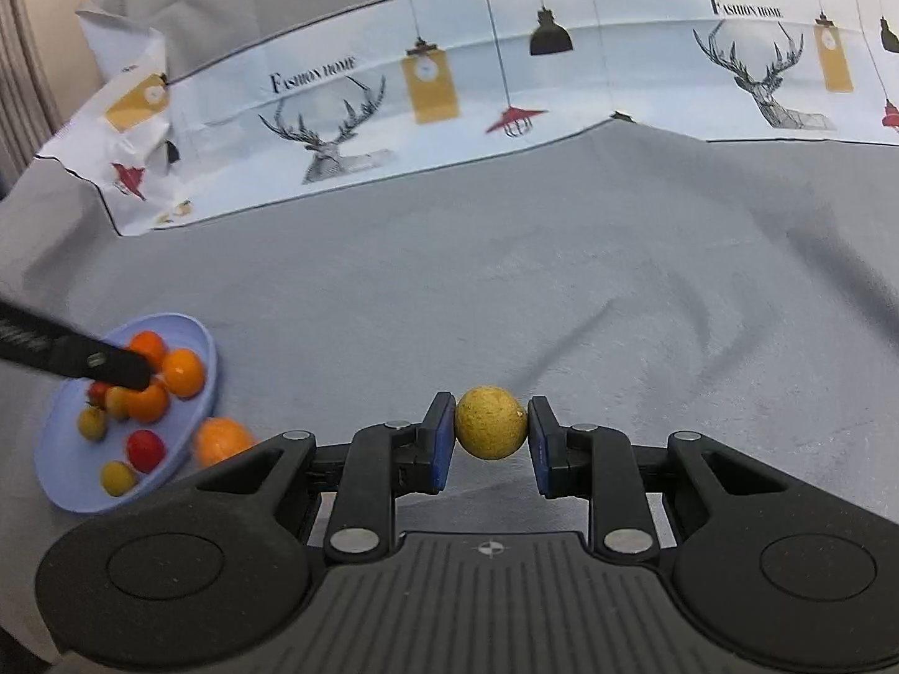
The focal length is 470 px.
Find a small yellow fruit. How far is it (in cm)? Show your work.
Pixel: (491, 422)
Opposite edges: (491, 386), (491, 459)
Span in the image = 459 - 386 = 73 px
Actual span ≈ 2.2 cm
Depth = focal length · actual span / span in the image = 470 · 2.2 / 73 = 14.2 cm
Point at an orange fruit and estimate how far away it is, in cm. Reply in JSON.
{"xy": [181, 366], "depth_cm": 28.0}
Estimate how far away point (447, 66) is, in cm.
55.7
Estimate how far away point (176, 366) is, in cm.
27.9
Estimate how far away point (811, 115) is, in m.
0.51
